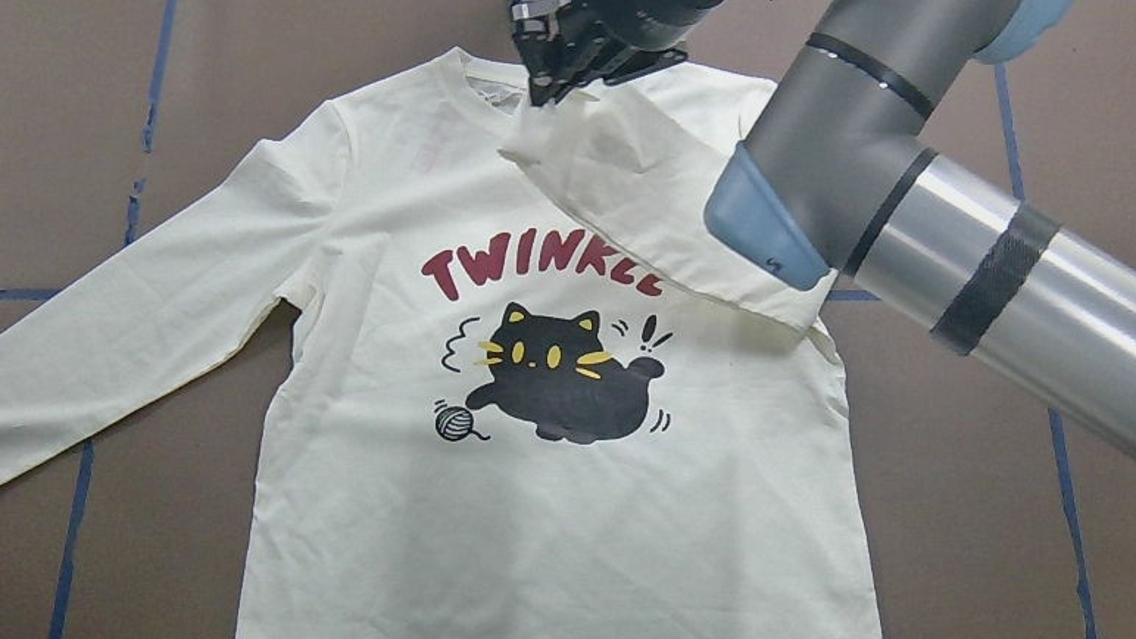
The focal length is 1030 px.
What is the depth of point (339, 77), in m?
0.979
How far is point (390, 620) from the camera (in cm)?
79.4
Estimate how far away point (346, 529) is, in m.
0.822
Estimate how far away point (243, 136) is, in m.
0.946
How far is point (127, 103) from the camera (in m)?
0.968
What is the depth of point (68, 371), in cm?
86.5
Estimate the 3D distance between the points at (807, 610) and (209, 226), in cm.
61.0
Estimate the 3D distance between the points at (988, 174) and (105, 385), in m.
0.797
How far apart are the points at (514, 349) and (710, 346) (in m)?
0.167
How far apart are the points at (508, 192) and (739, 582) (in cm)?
40.3
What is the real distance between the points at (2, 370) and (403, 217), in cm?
35.8
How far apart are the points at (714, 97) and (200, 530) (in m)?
0.599
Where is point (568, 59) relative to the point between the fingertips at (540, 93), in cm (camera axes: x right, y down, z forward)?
2.2, 0.1, -6.9
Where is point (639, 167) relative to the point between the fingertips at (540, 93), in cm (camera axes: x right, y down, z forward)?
7.2, 2.2, 12.0
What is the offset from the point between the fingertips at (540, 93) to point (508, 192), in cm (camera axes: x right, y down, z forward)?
-4.3, 2.0, 21.7
